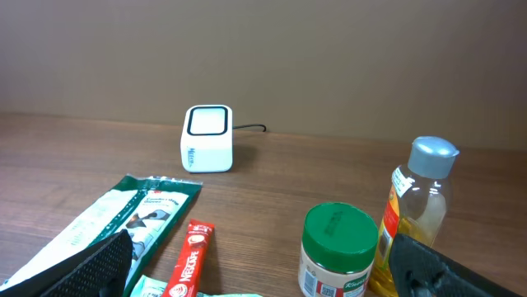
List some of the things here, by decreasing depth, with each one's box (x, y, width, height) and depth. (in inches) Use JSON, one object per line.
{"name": "white square device", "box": [180, 105, 53, 67], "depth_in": 18.0}
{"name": "green packet", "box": [0, 175, 202, 121], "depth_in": 14.6}
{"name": "red snack stick packet", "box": [161, 219, 53, 78], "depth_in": 9.5}
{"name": "clear oil bottle", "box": [369, 136, 90, 161], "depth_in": 8.8}
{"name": "green lid jar", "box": [298, 203, 80, 94], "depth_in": 8.2}

